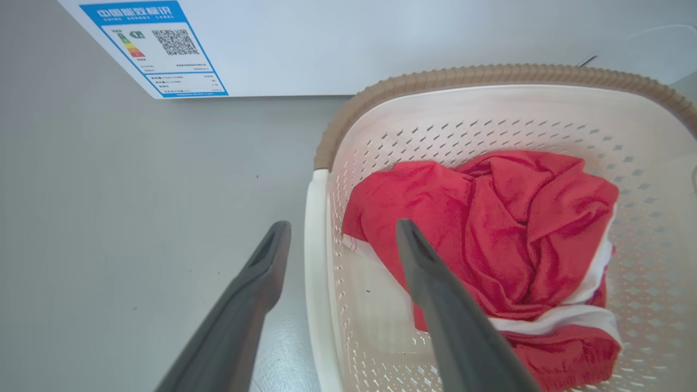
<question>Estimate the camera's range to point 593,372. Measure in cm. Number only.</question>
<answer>17.6</answer>
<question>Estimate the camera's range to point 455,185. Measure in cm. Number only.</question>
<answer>24.2</answer>
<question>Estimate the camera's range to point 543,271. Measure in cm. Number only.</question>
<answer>20.3</answer>
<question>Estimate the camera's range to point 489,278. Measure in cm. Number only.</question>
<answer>21.6</answer>
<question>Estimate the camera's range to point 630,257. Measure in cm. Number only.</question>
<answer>23.6</answer>
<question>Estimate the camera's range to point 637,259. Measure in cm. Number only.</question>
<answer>23.1</answer>
